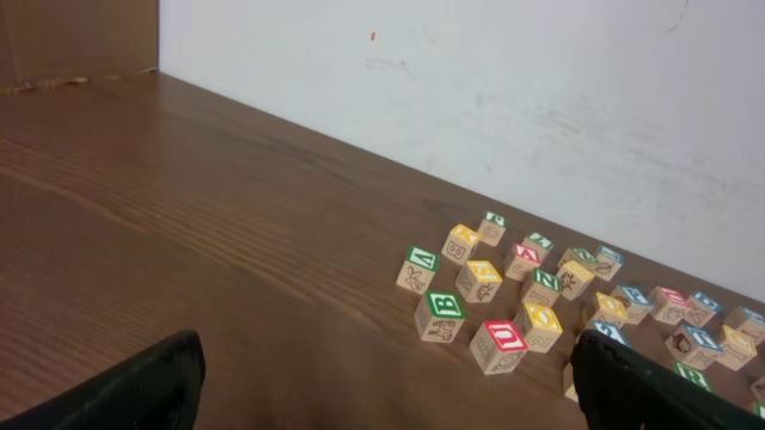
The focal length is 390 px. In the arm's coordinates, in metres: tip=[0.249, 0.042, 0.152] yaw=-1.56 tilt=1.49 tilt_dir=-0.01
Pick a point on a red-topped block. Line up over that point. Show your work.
Red-topped block: at (499, 344)
Going straight down, the gripper lands: below the picture
Offset right in the picture: about 0.136 m
Offset up in the picture: about 0.144 m
Picture right, in the arm's axes = (cos(yaw), sin(yaw)) = (cos(-1.56), sin(-1.56)) = (0.011, -1.000)
Picture up, in the arm's axes = (-sin(yaw), cos(yaw)) = (1.000, 0.011)
Move = offset right * picture right + offset up * picture up = 0.136 * (0.011, -1.000) + 0.144 * (1.000, 0.011) = (0.145, -0.134) m
New position = tip + move = (0.249, 0.042) + (0.145, -0.134) = (0.394, -0.092) m
Distance to move = sqrt(0.145^2 + (-0.134)^2) = 0.197 m
Lined up before the move (within 0.02 m)? 0.197 >= 0.02, so no
